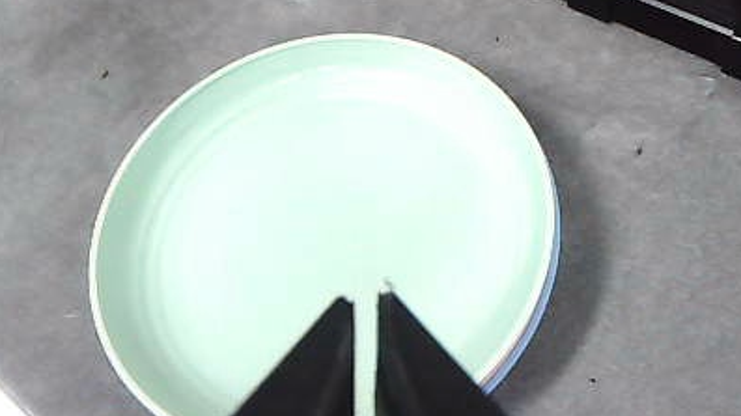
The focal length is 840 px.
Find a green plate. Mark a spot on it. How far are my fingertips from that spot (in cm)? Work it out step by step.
Where the fingertips would meet: pixel (368, 324), depth ≈ 12.3 cm
Green plate: pixel (353, 166), depth ≈ 40.9 cm
Ahead = object depth - fingertip depth = 40.9 - 12.3 = 28.6 cm
Right of the fingertips ≈ -0.5 cm
Down from the fingertips ≈ -0.8 cm
Total distance = sqrt(ahead^2 + right^2 + down^2) = sqrt(28.6^2 + (-0.5)^2 + (-0.8)^2) = 28.6 cm
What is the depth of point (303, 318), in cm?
37.3
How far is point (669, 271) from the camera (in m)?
0.349
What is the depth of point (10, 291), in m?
0.427
